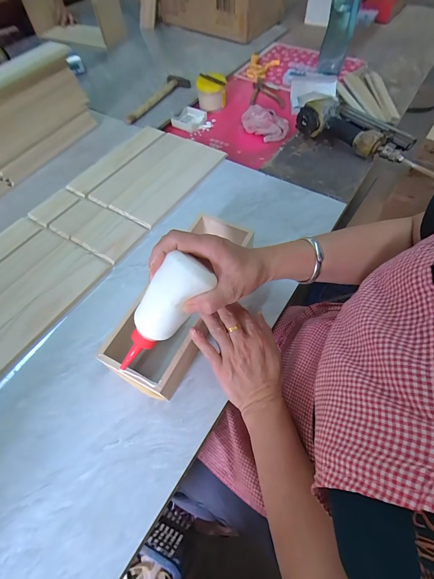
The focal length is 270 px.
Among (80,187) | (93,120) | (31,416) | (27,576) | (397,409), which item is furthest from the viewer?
(93,120)

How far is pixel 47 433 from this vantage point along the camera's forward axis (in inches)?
13.45

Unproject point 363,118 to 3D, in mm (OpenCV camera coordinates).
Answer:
(355, -413, 669)

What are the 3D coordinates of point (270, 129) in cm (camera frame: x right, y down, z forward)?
(13.4, -39.9, 69.4)

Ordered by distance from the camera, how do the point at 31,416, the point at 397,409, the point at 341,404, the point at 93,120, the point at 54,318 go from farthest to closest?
the point at 93,120 > the point at 54,318 > the point at 31,416 > the point at 341,404 > the point at 397,409

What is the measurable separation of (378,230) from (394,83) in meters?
0.757

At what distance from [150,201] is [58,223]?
183mm

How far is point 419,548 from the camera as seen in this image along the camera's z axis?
12.4 cm

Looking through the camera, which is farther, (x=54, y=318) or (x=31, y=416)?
(x=54, y=318)

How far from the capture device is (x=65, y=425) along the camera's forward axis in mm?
346

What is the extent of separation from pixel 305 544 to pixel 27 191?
30.04 inches

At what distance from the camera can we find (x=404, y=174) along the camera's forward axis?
0.863m

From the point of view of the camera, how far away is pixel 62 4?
107.0 cm

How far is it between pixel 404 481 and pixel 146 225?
1.666 ft

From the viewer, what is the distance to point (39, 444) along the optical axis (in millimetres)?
335

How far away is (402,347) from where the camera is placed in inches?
6.94

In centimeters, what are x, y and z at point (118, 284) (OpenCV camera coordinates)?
(-16.6, -0.8, 45.5)

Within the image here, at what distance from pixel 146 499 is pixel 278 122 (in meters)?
0.808

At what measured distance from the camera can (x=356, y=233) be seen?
35.4cm

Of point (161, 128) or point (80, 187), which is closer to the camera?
point (80, 187)

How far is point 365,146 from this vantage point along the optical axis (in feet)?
1.970

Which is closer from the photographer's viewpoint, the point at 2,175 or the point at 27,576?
the point at 27,576

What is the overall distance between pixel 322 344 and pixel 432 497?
27.2 cm
